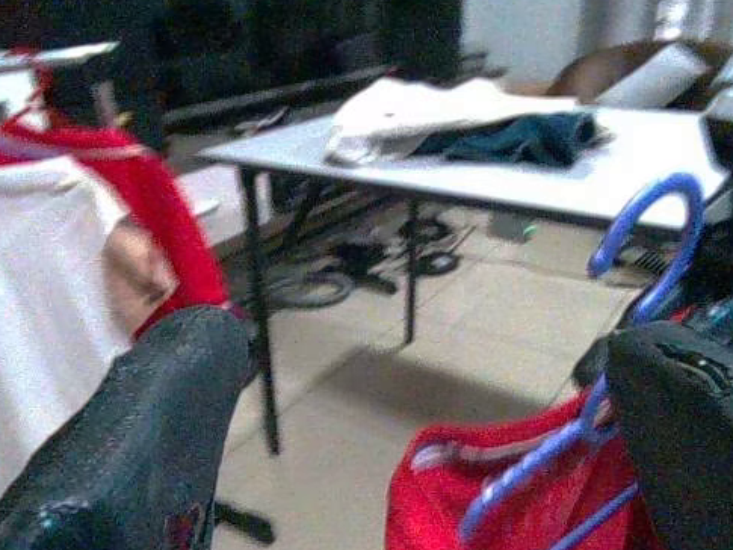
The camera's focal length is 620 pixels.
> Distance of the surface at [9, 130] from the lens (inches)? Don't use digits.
thirty-two inches
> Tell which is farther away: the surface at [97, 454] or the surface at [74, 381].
the surface at [74, 381]
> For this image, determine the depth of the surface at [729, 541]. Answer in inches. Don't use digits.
three inches
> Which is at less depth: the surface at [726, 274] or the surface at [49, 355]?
the surface at [726, 274]
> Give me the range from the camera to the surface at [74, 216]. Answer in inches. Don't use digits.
thirty-one inches
